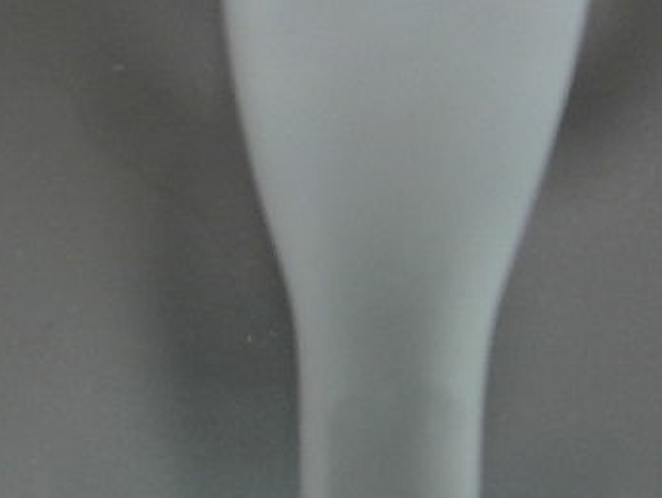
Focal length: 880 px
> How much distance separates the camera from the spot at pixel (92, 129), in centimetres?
16.9 cm.
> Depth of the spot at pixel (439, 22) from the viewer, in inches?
5.2 in.
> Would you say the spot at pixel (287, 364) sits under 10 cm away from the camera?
No.
